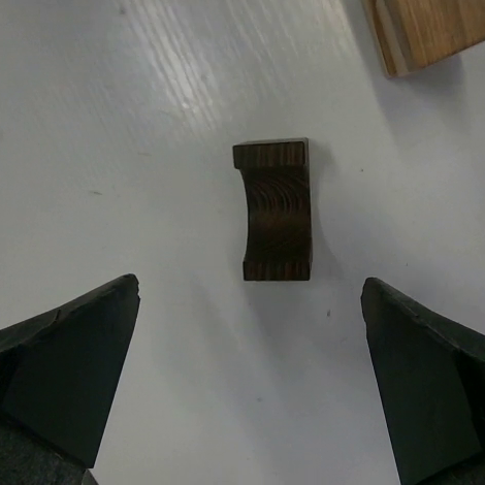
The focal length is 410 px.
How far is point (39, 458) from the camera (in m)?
0.086
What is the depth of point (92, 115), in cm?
20.0
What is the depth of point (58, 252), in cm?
22.6
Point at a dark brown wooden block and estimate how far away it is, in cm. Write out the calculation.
Location: (271, 165)
Edge pixels: (270, 141), (276, 280)
Apparent span = √((276 - 270)² + (280 - 141)²) = 139 px
Physical span ≈ 5.9 cm
Depth = focal length · physical span / apparent span = 410 · 5.9 / 139 = 17.4 cm
